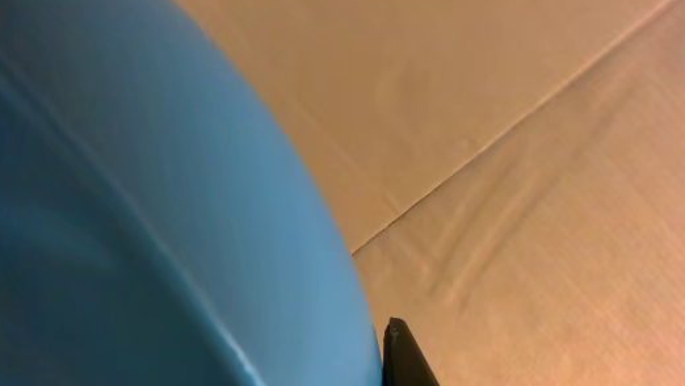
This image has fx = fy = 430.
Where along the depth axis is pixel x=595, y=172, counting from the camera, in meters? around 0.316 m
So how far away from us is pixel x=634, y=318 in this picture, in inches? around 13.5 in
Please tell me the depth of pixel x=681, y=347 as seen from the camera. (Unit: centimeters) around 33.8 cm
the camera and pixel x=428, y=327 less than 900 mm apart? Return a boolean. true
